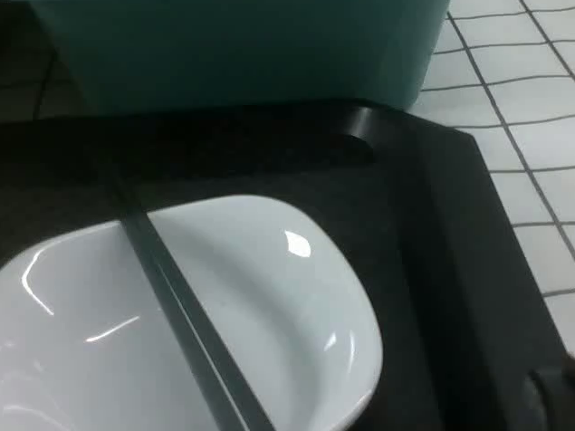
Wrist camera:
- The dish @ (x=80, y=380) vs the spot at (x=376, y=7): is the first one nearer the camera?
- Yes.
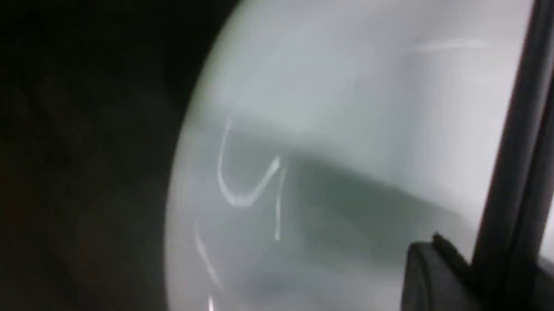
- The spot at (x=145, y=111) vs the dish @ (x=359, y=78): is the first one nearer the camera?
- No.
